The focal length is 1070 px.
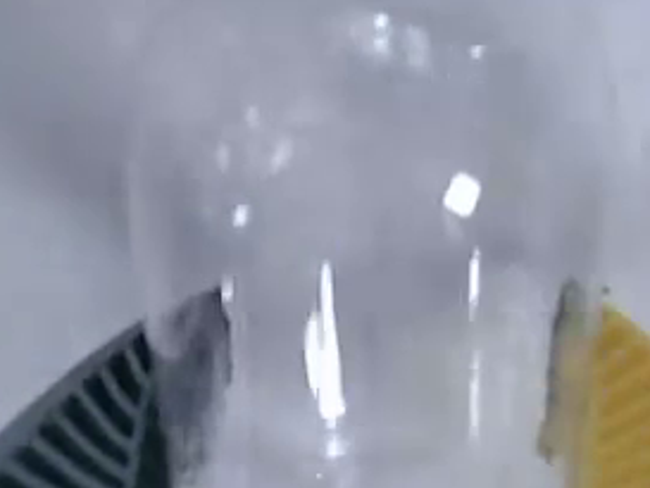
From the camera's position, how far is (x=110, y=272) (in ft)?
0.423

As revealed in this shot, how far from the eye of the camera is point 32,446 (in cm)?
12.0

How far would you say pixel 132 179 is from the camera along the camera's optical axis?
0.125m

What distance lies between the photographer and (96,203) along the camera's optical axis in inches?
4.89

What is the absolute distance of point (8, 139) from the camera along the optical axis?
0.395ft

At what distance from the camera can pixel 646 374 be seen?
5.26 inches

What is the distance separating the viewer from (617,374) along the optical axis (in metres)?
0.135

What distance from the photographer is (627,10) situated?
0.369 ft

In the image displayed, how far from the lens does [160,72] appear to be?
11.8cm

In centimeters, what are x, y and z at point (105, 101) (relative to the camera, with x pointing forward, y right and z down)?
(11.8, -2.4, -1.6)
